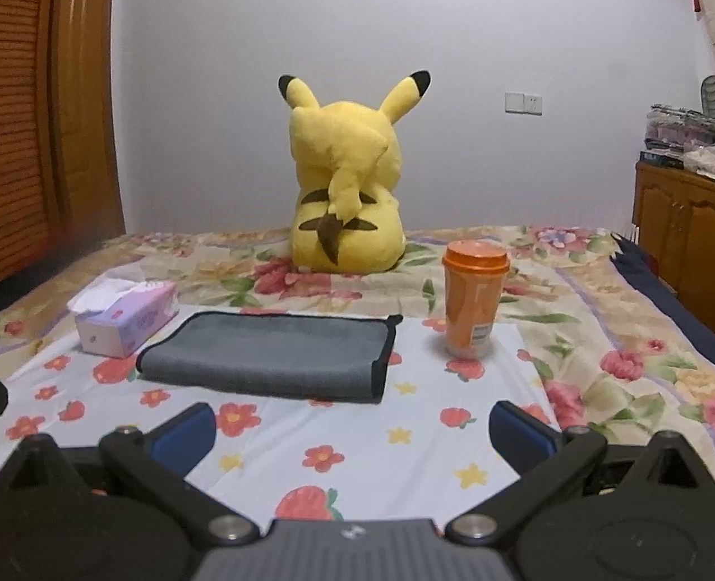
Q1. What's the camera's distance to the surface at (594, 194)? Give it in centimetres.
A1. 169.2 centimetres

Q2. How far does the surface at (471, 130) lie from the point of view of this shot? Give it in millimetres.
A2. 1679 millimetres

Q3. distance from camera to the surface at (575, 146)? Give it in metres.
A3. 1.626 metres

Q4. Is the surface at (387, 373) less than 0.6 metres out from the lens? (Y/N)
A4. Y

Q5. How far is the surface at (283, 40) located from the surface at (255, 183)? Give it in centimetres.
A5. 69.2 centimetres

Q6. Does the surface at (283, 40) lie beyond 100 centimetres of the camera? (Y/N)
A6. Y

